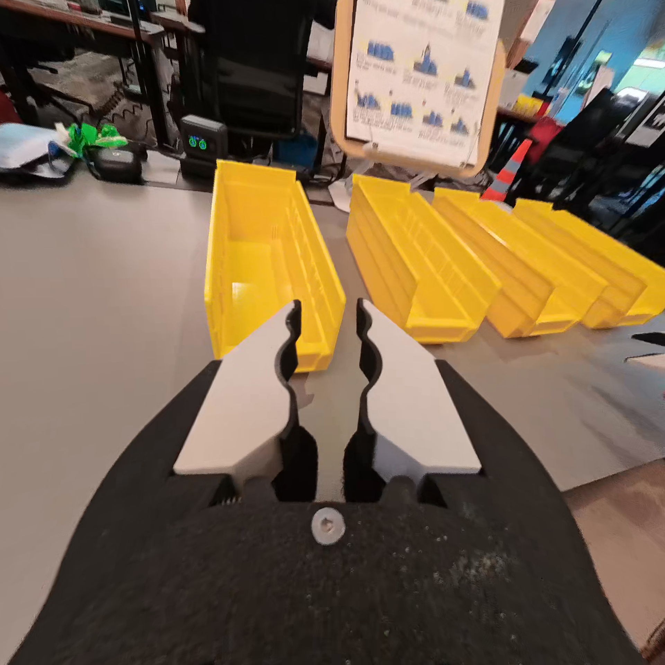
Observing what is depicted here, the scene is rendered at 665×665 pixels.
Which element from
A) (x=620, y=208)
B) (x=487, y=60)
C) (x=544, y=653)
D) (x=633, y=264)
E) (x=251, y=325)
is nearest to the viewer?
(x=544, y=653)

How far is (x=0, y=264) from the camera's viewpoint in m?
0.303

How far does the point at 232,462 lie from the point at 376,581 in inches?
1.46

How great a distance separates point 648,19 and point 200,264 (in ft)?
23.599

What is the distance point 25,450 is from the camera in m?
0.196

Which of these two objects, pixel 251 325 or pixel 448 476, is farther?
pixel 251 325

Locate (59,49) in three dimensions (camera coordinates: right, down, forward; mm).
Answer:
(-1893, -1966, 1937)

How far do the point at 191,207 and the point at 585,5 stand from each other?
22.707ft

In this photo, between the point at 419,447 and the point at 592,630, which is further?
the point at 419,447

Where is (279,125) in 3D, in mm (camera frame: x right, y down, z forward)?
(-310, -1216, 1640)

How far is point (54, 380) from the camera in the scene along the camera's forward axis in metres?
0.233

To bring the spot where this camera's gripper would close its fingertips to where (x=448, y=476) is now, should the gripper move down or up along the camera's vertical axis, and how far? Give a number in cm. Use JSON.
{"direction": "down", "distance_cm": 4.6}

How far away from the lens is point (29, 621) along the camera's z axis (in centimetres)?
14.7

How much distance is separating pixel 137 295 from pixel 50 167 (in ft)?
1.088

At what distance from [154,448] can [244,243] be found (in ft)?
1.348

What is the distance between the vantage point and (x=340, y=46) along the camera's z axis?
0.439 metres

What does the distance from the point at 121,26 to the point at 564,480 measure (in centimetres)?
258.0

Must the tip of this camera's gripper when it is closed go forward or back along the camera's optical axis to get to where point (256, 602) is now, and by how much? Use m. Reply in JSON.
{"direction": "back", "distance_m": 0.111}

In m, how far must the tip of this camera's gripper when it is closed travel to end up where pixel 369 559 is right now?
0.119

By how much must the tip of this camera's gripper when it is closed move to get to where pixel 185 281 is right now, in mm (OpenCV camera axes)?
(-183, -49, 196)

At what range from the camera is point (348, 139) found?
18.92 inches

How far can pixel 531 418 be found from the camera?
12.42 inches

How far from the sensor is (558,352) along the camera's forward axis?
0.414m

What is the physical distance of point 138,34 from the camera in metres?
1.347

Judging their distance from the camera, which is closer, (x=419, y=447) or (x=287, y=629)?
(x=287, y=629)

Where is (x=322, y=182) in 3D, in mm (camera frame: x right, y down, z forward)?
(-22, -354, 659)

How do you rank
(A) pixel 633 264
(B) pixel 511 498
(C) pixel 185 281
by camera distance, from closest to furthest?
(B) pixel 511 498
(C) pixel 185 281
(A) pixel 633 264
